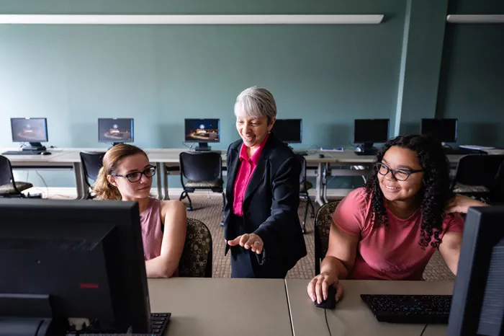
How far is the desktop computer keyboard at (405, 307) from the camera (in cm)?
94.8
